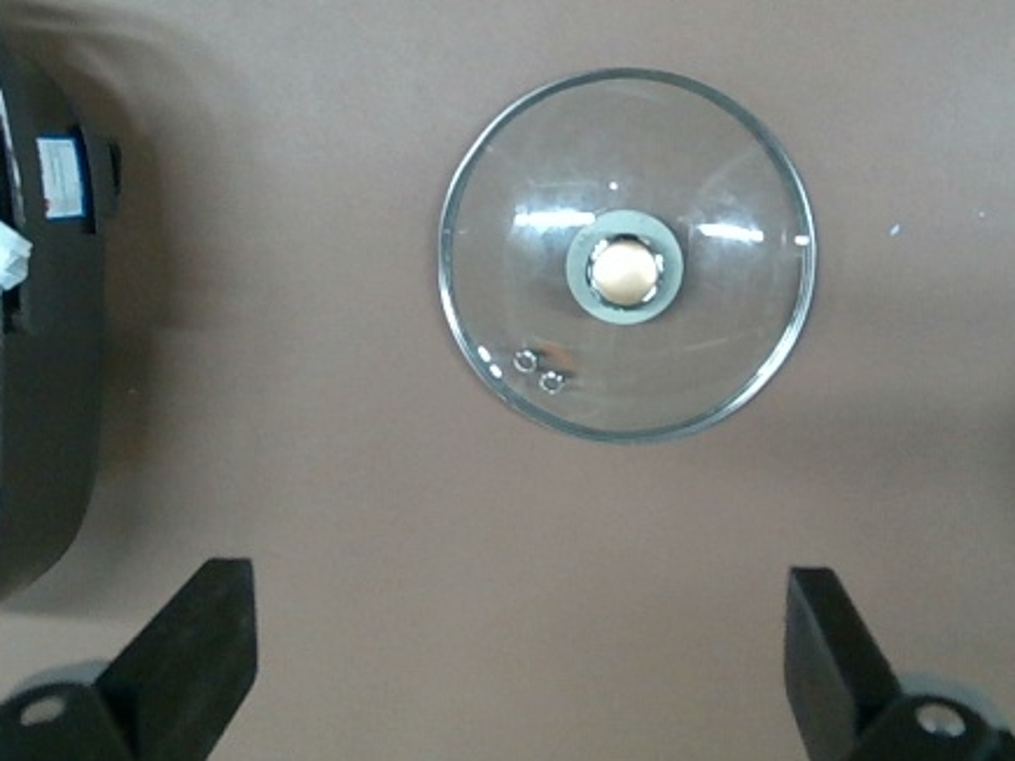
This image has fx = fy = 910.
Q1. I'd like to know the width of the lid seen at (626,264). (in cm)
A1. 24.1 cm

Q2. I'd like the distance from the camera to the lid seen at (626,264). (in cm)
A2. 52.1 cm

